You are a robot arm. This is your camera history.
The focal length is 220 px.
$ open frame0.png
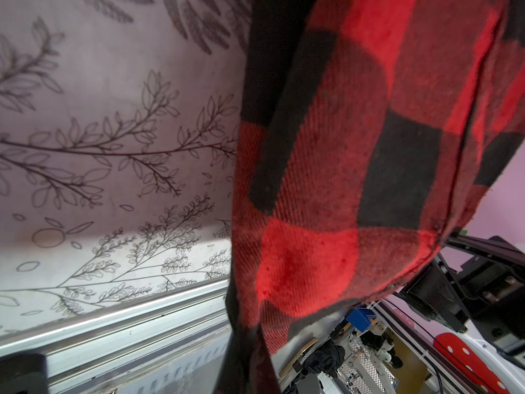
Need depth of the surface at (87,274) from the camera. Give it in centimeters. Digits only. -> 9.1
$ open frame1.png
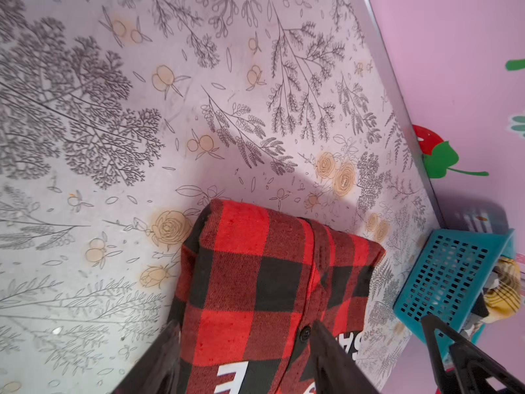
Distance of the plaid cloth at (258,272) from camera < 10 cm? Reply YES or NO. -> NO
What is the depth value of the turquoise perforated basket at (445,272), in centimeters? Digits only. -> 43.1
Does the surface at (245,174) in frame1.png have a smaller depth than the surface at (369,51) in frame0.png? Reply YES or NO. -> NO
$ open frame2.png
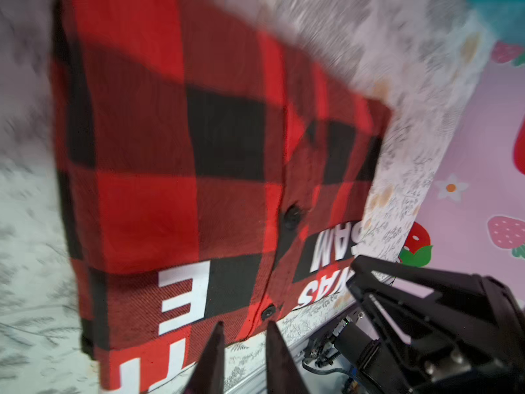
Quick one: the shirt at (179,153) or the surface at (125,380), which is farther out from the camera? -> surface at (125,380)
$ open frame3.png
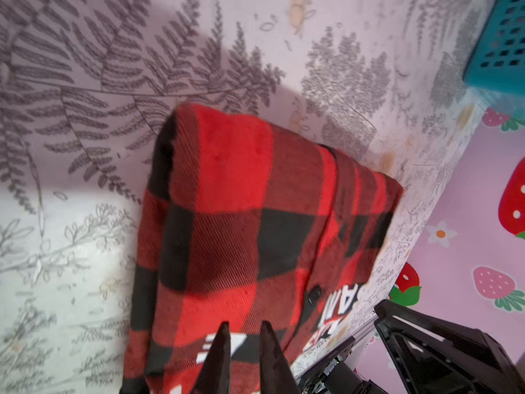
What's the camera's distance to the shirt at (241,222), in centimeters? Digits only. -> 10.4
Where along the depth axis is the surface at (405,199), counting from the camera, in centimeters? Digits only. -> 38.8
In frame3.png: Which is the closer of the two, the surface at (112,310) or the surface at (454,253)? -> surface at (112,310)
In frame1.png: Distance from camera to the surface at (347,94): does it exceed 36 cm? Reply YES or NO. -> NO
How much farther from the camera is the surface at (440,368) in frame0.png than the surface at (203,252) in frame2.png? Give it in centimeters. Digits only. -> 47.1
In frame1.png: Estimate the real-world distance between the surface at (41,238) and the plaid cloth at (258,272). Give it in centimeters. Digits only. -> 13.9
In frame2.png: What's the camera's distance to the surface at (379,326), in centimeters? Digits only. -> 17.7
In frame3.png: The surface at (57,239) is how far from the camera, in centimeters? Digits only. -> 9.3
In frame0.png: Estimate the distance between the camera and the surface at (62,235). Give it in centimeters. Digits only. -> 7.7
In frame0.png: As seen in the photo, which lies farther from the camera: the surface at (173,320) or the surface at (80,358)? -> surface at (173,320)
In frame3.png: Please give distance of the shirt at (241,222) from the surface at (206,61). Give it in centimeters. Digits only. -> 7.5
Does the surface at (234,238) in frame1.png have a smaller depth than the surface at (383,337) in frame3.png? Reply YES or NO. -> YES
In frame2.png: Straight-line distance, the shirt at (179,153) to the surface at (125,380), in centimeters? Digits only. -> 13.0
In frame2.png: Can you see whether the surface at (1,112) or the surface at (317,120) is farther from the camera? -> surface at (317,120)
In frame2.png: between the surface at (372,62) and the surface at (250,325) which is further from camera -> surface at (372,62)
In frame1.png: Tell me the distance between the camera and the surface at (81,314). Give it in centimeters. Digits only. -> 14.4
